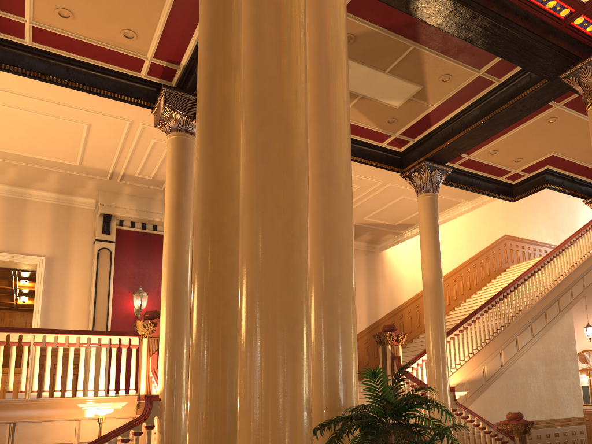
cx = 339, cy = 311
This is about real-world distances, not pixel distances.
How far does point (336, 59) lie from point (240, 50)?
785mm

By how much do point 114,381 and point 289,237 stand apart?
539 centimetres

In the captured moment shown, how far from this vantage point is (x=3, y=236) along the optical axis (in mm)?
9703

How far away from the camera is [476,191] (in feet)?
32.7

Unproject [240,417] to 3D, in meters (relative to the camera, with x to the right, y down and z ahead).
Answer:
(-0.43, 0.48, 2.28)

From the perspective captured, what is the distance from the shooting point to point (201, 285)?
3051 mm

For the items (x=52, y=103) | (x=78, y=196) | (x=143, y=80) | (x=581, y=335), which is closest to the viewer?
(x=143, y=80)

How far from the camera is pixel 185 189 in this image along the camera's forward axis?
20.9ft

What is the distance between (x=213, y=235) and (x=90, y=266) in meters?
8.55

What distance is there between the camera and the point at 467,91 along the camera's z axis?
23.5ft

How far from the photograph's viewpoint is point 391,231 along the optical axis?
13.4 metres

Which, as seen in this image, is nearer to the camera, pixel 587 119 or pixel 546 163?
pixel 587 119

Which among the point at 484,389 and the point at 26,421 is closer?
the point at 26,421

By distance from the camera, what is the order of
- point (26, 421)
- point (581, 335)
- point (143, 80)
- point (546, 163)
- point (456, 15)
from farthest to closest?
point (581, 335)
point (546, 163)
point (143, 80)
point (26, 421)
point (456, 15)

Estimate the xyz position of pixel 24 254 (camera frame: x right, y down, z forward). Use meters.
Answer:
(-6.11, -1.11, 9.85)

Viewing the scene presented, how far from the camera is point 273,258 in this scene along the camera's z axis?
2.33 metres

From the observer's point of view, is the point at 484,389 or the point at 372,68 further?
the point at 484,389

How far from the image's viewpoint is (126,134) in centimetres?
817

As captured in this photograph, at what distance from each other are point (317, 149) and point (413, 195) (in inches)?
303

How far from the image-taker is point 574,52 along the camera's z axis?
6126mm

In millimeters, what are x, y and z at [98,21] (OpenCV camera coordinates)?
(-2694, -3245, 5616)

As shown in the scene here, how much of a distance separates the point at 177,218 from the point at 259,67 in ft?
13.3

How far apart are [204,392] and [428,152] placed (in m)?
6.74
